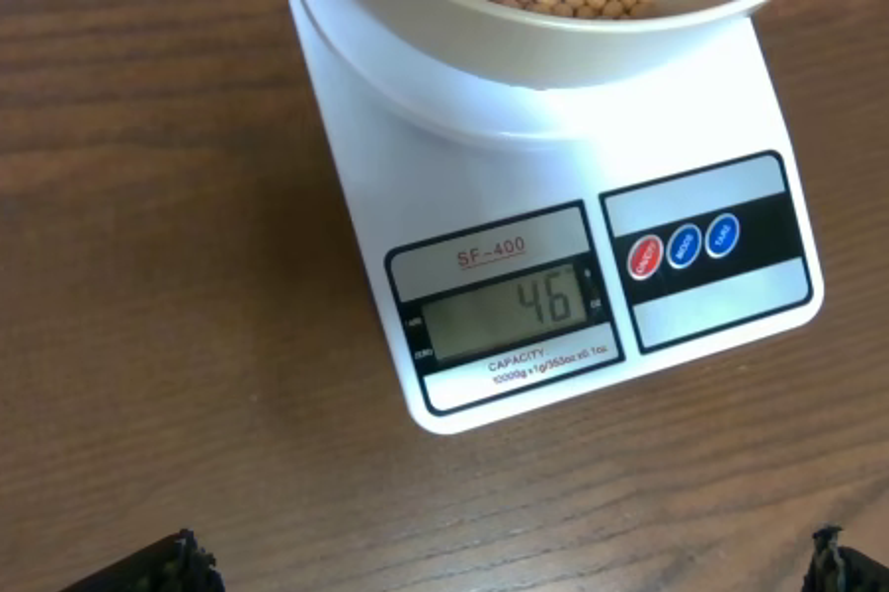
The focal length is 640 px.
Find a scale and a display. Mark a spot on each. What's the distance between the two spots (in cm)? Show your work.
Scale: at (581, 216), depth ≈ 21.0 cm
Display: at (516, 308), depth ≈ 20.8 cm
Difference in the image plane ≈ 3.7 cm
Depth difference = 21.0 - 20.8 = 0.2 cm
Distance = sqrt(difference in the image plane^2 + depth difference^2) = sqrt(3.7^2 + 0.2^2) = 3.7 cm
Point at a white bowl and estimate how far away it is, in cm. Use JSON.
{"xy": [520, 48], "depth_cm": 14.1}
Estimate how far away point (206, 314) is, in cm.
21.3
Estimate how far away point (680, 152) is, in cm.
21.5
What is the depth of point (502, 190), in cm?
20.6
